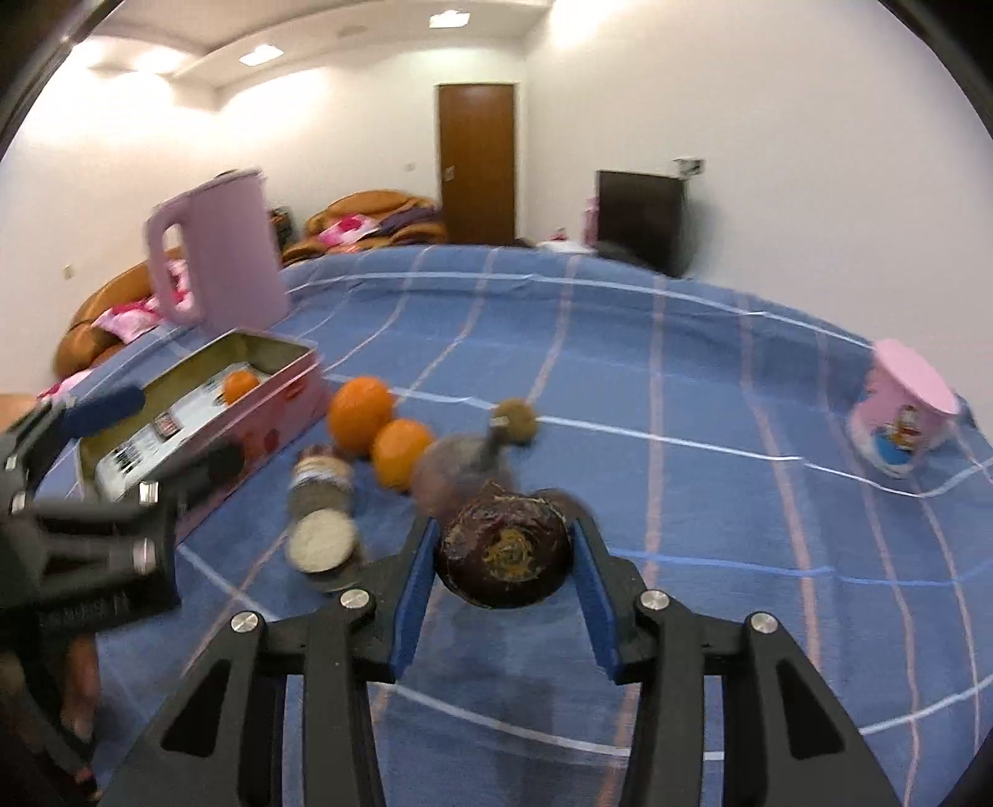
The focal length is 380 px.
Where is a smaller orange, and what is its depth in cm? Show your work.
Pixel: (401, 444)
Opposite edges: (380, 484), (414, 421)
Apparent span = √((414 − 380)² + (484 − 421)²) = 72 px
True span ≈ 3.8 cm
Distance from the camera = focal length × true span / apparent span = 380 × 3.8 / 72 = 20.1 cm
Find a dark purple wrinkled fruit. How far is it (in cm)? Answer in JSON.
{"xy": [504, 553], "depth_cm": 10.7}
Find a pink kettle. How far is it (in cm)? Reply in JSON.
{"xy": [229, 239], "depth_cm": 32.8}
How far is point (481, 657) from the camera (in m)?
0.129
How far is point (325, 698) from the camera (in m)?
0.046
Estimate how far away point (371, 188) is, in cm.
337.4
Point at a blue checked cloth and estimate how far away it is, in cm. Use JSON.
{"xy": [694, 407], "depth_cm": 26.1}
